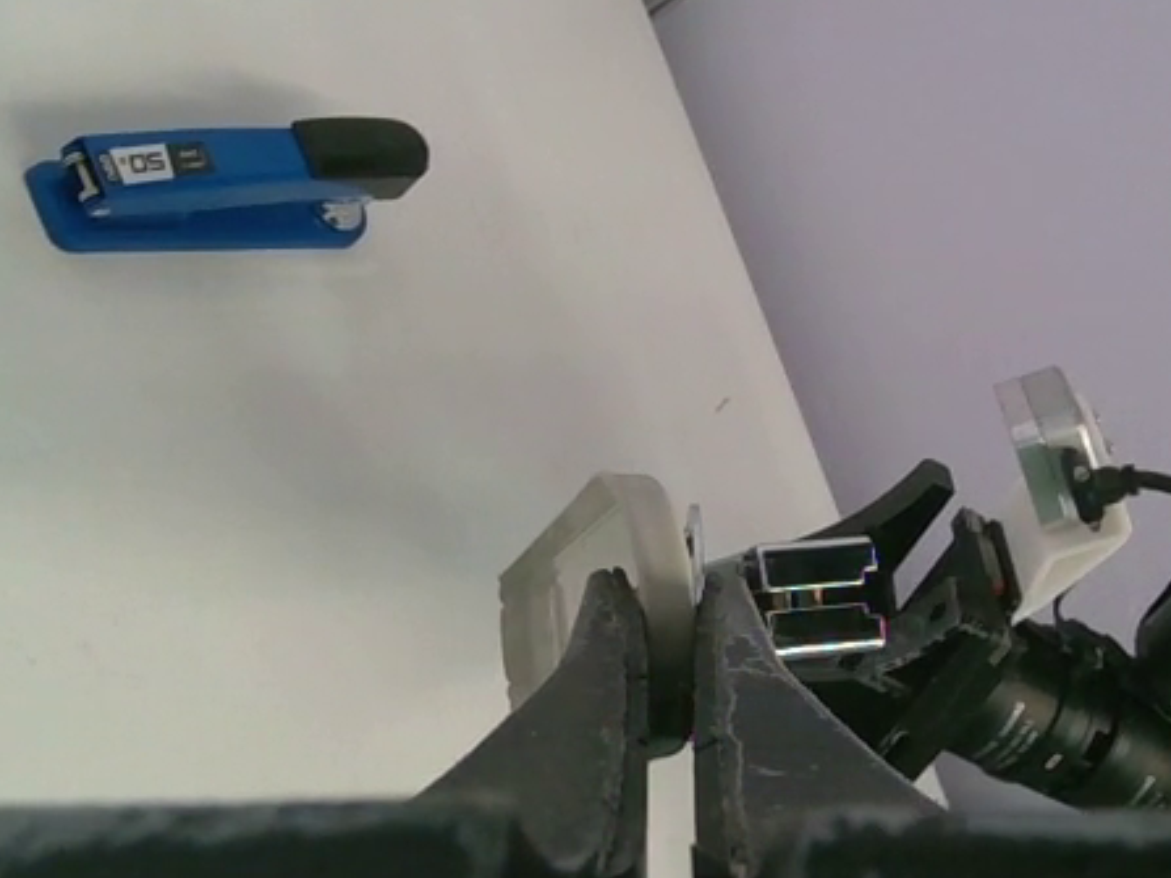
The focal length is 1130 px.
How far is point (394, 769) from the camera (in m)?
0.426
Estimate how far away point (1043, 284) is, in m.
0.804
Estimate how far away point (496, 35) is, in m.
0.683
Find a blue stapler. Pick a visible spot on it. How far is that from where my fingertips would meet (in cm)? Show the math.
Where the fingertips would meet: pixel (679, 600), depth ~ 14.9 cm
Blue stapler: pixel (203, 190), depth ~ 40.1 cm
Forward = object depth - fingertip depth = 40.1 - 14.9 = 25.2 cm
Right of the fingertips ~ -17.3 cm
Down from the fingertips ~ -11.6 cm
Distance = sqrt(forward**2 + right**2 + down**2) = sqrt(25.2**2 + (-17.3)**2 + (-11.6)**2) = 32.7 cm
